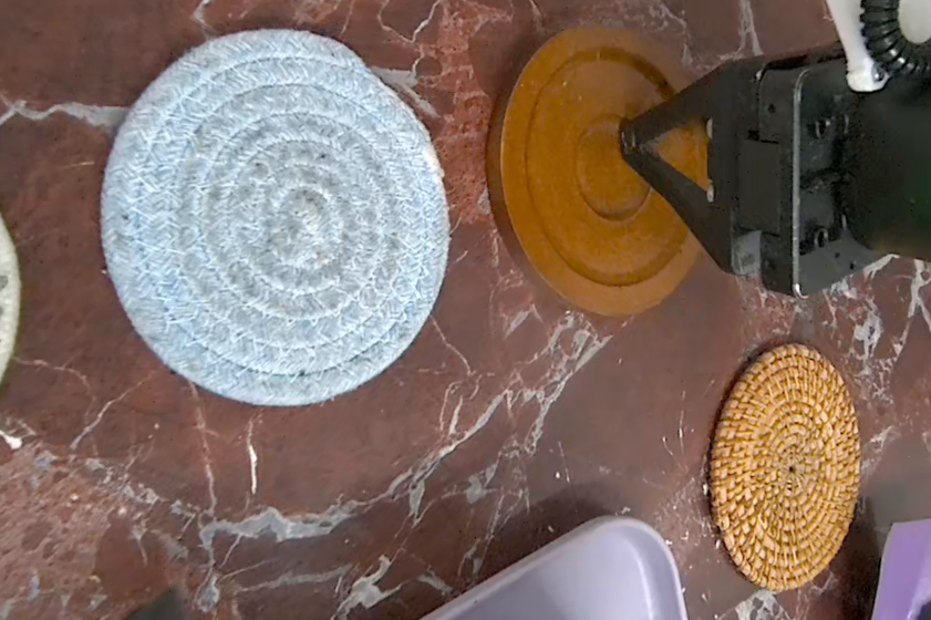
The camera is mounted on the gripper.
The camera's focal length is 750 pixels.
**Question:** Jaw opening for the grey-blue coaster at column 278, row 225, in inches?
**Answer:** About 4.2 in across.

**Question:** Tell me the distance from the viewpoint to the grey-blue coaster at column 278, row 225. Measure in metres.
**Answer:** It's about 0.229 m away.

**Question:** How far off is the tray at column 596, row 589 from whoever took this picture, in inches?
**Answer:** Its depth is about 11.5 in.

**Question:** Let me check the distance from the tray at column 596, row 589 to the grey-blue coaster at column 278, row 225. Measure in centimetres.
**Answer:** I'd say 17.9 cm.

